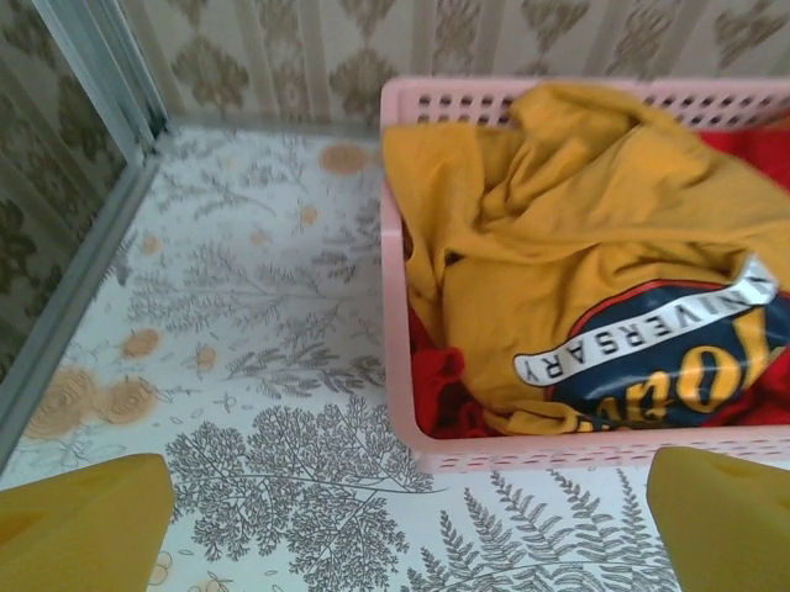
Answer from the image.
**Question:** Say left or right: where is the cloth @ (585, 237) relative to the gripper in the picture?
**Answer:** right

**Question:** Do the gripper's fingertips sit within 800 mm of the basket @ (704, 104), measured in a straight line? True or false?
**Answer:** true

**Question:** Looking at this image, if the gripper moves 300 mm forward, will the fingertips travel beyond the cloth @ (585, 237)? True or false?
**Answer:** true

**Question:** Using the cloth @ (585, 237) as the anchor, which vertical direction in the image is the basket @ (704, 104)? Answer up or down.
**Answer:** up

